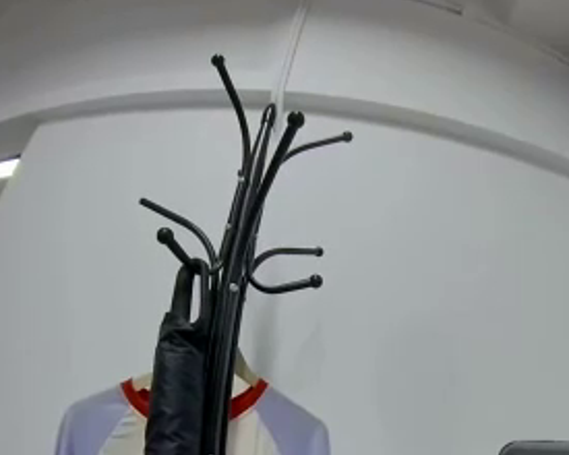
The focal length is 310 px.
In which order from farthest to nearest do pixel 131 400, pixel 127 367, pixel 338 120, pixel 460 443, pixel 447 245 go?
pixel 338 120 → pixel 447 245 → pixel 127 367 → pixel 460 443 → pixel 131 400

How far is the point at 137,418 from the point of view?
1.323ft

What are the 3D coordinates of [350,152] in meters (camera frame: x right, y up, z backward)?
(0.215, 0.260, -1.078)

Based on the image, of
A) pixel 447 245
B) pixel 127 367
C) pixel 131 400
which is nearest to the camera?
pixel 131 400

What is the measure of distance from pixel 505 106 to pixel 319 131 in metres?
0.808

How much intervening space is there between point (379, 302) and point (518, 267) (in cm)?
49.5

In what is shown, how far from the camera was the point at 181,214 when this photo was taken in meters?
0.975

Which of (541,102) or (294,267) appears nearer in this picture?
(294,267)

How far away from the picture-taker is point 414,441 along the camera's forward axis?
1.859 feet

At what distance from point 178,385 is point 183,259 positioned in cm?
16.5

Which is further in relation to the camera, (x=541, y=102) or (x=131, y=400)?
(x=541, y=102)

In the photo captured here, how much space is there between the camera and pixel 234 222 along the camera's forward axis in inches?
20.07

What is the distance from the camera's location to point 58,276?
2.942 ft

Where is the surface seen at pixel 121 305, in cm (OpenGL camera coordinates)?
(-45.8, -18.8, -82.4)

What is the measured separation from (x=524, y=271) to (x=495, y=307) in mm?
189

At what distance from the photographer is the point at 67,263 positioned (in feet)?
3.010

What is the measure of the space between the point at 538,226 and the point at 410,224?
1.667 feet

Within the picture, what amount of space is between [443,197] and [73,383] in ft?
4.038

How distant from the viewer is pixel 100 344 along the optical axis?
765 millimetres

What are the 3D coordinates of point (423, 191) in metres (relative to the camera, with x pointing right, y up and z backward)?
(0.439, 0.136, -0.984)

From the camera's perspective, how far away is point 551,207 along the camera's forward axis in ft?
3.162

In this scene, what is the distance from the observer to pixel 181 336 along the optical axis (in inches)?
14.64

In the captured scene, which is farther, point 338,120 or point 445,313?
point 338,120
